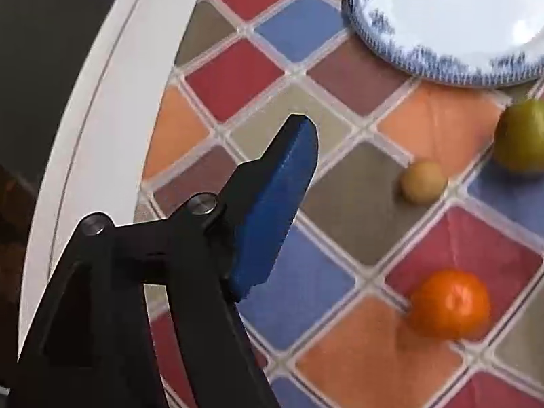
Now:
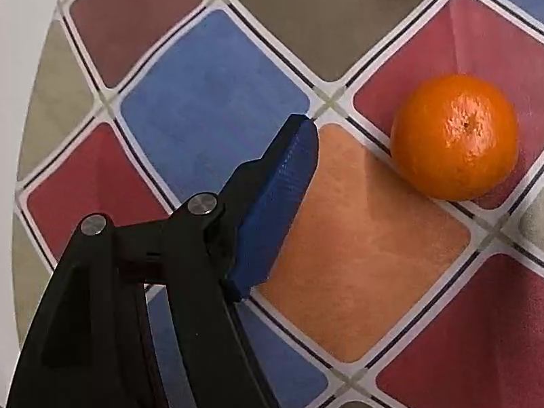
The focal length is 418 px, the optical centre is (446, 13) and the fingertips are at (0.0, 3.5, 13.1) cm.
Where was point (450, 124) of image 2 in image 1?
[448, 293]
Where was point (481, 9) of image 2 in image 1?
[468, 216]
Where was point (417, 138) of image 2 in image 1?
[427, 304]
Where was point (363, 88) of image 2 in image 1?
[391, 271]
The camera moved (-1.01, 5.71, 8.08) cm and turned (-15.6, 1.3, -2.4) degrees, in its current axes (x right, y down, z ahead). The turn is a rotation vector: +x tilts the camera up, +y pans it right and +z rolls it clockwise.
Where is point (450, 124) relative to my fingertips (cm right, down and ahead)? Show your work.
In image 1: (448, 293)
Lens distortion: too large to triangulate
Depth ≈ 11.4 cm
Right of the camera = (x − centre x) × depth / focal length = (450 − 446) × 11.4 / 418 = 0.1 cm
Down from the camera = (y − centre y) × depth / focal length = (124 − 13) × 11.4 / 418 = 3.0 cm
Offset = (right, down, depth) − fingertips = (0.1, 3.0, 11.4) − (0.0, 3.5, 13.1) = (0.1, -0.5, -1.7) cm
Between the fingers? yes
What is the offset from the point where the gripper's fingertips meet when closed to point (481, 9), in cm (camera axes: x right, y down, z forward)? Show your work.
In image 1: (468, 216)
Lens distortion: too large to triangulate
Depth ≈ 17.3 cm
Right of the camera = (x − centre x) × depth / focal length = (481 − 446) × 17.3 / 418 = 1.4 cm
Down from the camera = (y − centre y) × depth / focal length = (9 − 13) × 17.3 / 418 = -0.2 cm
Offset = (right, down, depth) − fingertips = (1.4, -0.2, 17.3) − (0.0, 3.5, 13.1) = (1.4, -3.7, 4.2) cm
Between the fingers? no
